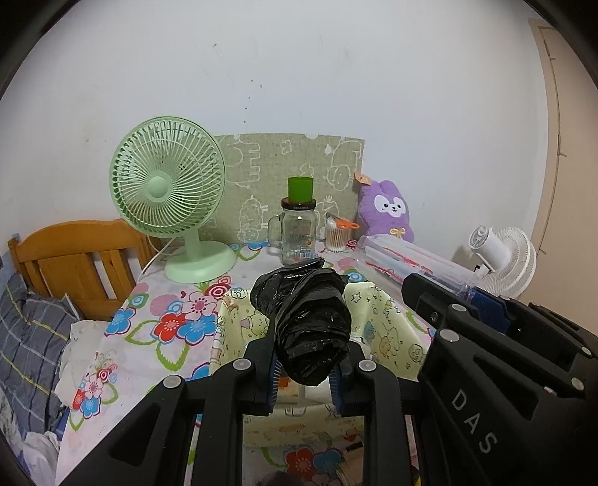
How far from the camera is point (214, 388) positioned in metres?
0.061

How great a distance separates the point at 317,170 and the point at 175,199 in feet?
1.173

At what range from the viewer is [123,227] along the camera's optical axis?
479 millimetres

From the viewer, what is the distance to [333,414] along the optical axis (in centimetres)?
13.8

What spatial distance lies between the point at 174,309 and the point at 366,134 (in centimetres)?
58.8

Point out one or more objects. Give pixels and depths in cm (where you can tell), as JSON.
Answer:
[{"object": "green desk fan", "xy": [168, 194], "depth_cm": 30.3}, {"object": "toothpick holder", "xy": [338, 235], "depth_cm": 54.5}, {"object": "pale yellow fabric basket", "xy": [388, 336], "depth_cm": 23.9}, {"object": "green cup", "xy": [300, 189], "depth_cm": 43.3}, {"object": "wooden chair", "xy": [74, 254]}]

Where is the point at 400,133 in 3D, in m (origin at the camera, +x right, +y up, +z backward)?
(0.268, 0.348, -0.514)

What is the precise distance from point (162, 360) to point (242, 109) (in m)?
0.530

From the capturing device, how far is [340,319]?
0.087 m

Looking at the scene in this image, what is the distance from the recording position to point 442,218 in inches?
26.05

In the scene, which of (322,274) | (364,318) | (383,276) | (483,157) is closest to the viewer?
(322,274)

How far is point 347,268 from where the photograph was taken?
19.53 inches

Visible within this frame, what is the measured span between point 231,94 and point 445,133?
611mm

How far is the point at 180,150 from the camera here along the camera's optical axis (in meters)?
0.282

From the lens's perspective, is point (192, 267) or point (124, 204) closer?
point (124, 204)

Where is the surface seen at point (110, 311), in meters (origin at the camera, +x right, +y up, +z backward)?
(-0.666, -0.174, -0.583)

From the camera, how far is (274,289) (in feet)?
0.403
